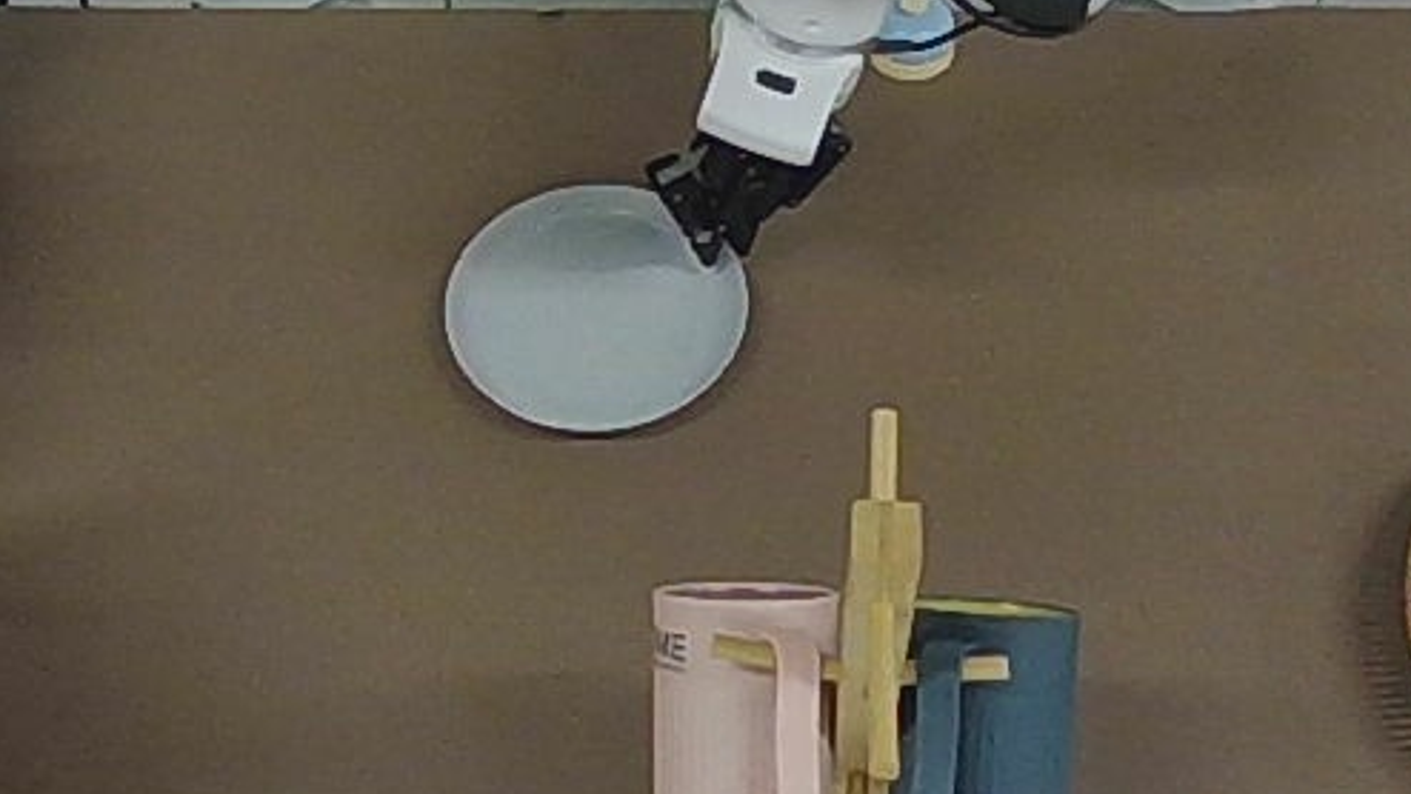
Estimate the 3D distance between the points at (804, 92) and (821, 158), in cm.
15.3
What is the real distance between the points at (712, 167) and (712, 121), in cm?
10.4
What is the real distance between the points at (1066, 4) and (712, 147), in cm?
22.0
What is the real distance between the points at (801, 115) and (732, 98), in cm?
3.7
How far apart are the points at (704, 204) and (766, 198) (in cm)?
3.9
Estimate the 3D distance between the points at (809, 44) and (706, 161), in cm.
12.3
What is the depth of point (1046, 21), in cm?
91.8
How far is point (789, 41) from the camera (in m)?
0.911
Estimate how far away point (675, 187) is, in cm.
101.3
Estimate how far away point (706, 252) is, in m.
1.095
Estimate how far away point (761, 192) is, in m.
1.065
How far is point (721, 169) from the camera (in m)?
1.019
